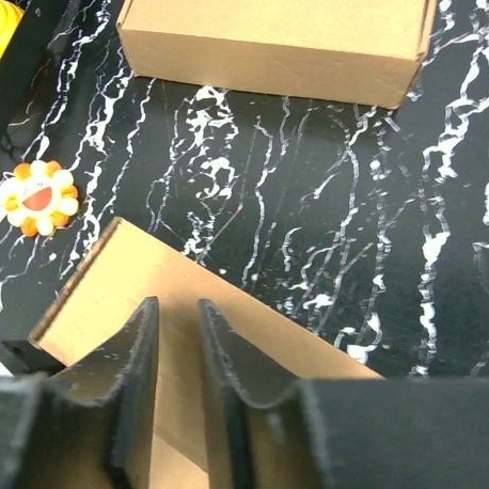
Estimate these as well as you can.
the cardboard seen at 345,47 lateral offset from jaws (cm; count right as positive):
13.4
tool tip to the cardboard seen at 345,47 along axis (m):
0.260
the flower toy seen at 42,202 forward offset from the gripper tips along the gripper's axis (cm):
20.0
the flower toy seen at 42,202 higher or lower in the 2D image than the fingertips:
higher
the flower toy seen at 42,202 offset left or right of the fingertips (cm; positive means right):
-12.5
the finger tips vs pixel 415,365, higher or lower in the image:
higher
